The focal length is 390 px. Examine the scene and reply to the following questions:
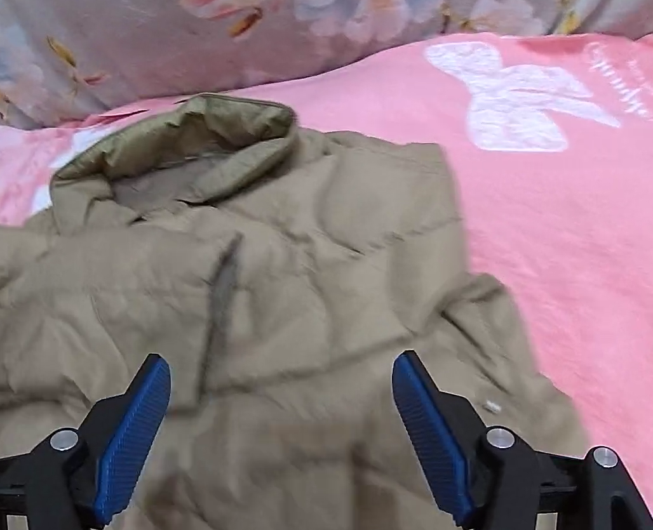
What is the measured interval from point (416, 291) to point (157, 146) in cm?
29.3

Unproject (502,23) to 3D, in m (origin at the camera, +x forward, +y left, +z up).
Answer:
(0.484, -0.286, 0.371)

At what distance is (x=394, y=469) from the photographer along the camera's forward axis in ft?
0.487

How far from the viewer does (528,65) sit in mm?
452

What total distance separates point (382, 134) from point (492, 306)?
8.80 inches

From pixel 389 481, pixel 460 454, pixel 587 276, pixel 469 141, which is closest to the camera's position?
pixel 460 454

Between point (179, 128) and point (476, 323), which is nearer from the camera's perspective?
point (476, 323)

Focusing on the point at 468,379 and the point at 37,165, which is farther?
the point at 37,165

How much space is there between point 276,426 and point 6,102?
73.0cm

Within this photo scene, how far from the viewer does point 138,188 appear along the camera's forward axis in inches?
14.86

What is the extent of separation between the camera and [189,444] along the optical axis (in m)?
0.163

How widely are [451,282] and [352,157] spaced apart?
4.85 inches

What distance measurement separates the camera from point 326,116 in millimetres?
398

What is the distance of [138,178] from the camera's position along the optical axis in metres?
0.385

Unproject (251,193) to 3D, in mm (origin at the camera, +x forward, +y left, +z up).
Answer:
(287, 55, 54)

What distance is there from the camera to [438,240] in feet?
0.776

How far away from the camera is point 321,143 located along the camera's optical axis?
347mm

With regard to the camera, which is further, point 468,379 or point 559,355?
point 559,355

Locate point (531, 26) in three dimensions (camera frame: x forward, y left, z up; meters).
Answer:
(0.477, -0.338, 0.370)

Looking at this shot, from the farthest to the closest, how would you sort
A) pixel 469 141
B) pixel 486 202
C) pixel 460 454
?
1. pixel 469 141
2. pixel 486 202
3. pixel 460 454

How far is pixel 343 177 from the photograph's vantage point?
0.892ft

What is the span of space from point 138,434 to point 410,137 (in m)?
0.346

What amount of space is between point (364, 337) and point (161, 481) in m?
0.125
